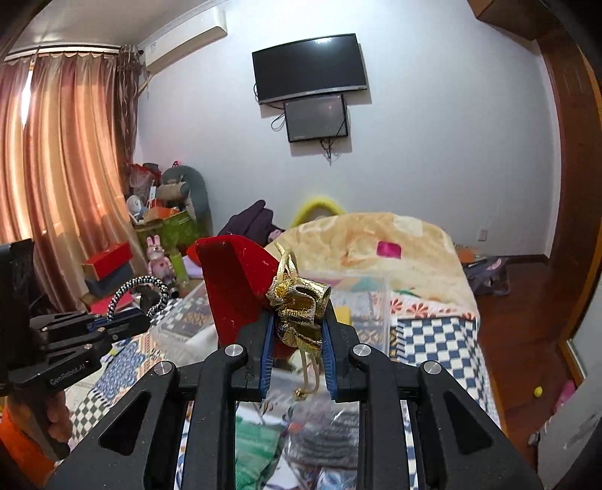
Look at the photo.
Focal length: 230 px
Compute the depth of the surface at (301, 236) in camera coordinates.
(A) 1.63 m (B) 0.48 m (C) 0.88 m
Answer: C
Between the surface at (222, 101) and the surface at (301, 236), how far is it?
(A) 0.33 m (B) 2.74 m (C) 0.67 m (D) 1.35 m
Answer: D
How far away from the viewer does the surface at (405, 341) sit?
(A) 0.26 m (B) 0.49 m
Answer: A
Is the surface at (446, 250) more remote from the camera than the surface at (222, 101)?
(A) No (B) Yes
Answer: A
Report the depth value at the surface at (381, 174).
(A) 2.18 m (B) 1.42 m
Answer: B
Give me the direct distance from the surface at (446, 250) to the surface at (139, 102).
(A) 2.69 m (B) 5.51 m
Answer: A
